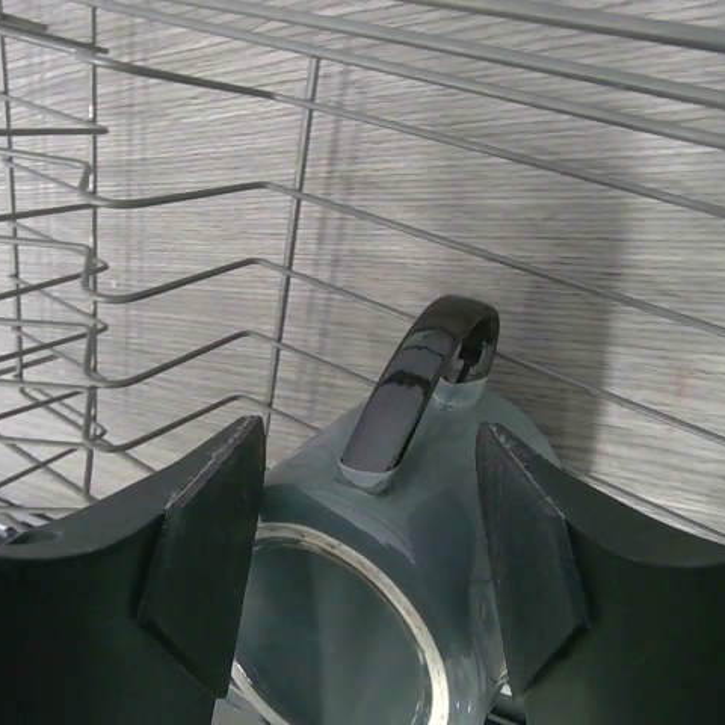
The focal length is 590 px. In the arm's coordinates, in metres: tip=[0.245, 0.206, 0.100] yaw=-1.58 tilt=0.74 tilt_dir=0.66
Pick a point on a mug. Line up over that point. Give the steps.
Mug: pixel (370, 626)
Spot straight below the gripper: (370, 433)
Offset right in the image ≈ 0.015 m
Offset up in the image ≈ -0.033 m
Image right, in the arm's axes = (cos(yaw), sin(yaw)) = (cos(-1.58), sin(-1.58)) = (-0.009, -1.000)
Image up, in the arm's axes = (-sin(yaw), cos(yaw)) = (1.000, -0.009)
Move = offset right * image right + offset up * image up = 0.015 * (-0.009, -1.000) + (-0.033) * (1.000, -0.009) = (-0.033, -0.015) m
Goal = tip + move = (0.245, 0.206) + (-0.033, -0.015) = (0.212, 0.191) m
Length of the move = sqrt((-0.033)^2 + (-0.015)^2) = 0.036 m
Lined up to begin with (within 0.02 m)? 0.036 >= 0.02, so no
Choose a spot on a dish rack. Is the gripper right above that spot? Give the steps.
Dish rack: pixel (384, 59)
Spot straight below the gripper: (370, 433)
Offset right in the image ≈ -0.043 m (measured in the arm's xy plane; from this camera angle, the point appears right of the landing spot)
Offset up in the image ≈ 0.101 m
Image right, in the arm's axes = (cos(yaw), sin(yaw)) = (cos(-1.58), sin(-1.58)) = (-0.009, -1.000)
Image up, in the arm's axes = (-sin(yaw), cos(yaw)) = (1.000, -0.009)
Move = offset right * image right + offset up * image up = -0.043 * (-0.009, -1.000) + 0.101 * (1.000, -0.009) = (0.101, 0.042) m
Goal = tip + move = (0.245, 0.206) + (0.101, 0.042) = (0.346, 0.248) m
Length of the move = sqrt(0.101^2 + 0.042^2) = 0.109 m
Lined up (within 0.02 m)? 0.109 >= 0.02, so no
